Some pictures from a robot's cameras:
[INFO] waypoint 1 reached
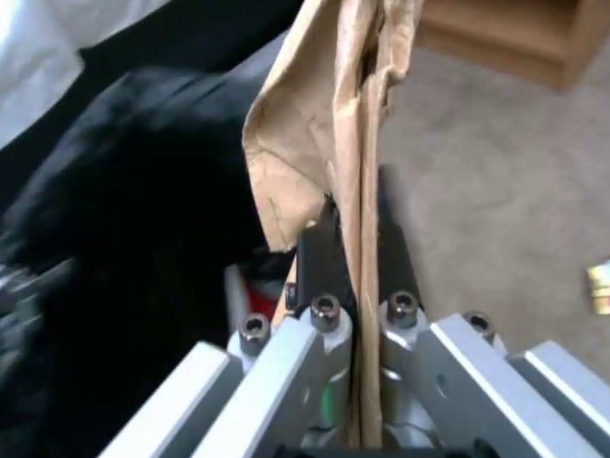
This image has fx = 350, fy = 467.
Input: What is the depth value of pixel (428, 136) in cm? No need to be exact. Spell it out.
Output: Seventy-four centimetres.
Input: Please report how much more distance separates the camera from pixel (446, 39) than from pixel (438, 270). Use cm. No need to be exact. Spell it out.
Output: Twenty-nine centimetres.
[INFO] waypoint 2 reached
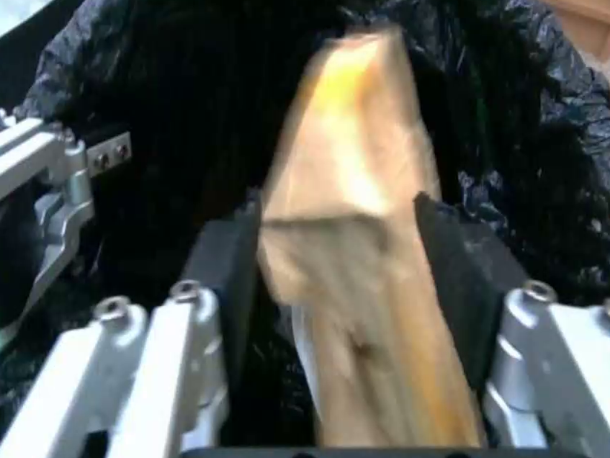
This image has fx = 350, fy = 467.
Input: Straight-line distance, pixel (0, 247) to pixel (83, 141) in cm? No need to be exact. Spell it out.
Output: Five centimetres.
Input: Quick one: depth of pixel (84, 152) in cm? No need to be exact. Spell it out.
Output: Fifteen centimetres.
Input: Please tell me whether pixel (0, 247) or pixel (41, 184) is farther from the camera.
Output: Pixel (41, 184).
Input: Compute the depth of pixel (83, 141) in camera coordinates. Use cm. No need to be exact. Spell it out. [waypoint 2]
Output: Fifteen centimetres.
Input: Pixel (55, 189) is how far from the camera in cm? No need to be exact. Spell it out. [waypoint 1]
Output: Twenty-one centimetres.
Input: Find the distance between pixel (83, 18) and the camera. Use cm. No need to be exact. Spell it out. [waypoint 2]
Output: Fifteen centimetres.
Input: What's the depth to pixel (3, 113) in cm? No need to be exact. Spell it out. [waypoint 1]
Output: Forty-five centimetres.
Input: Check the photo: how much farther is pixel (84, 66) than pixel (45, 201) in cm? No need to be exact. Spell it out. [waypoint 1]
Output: Thirty-one centimetres.
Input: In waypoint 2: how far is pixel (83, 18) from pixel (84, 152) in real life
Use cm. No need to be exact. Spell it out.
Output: Four centimetres.
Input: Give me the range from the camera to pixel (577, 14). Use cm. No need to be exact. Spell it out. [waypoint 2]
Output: Sixty-seven centimetres.
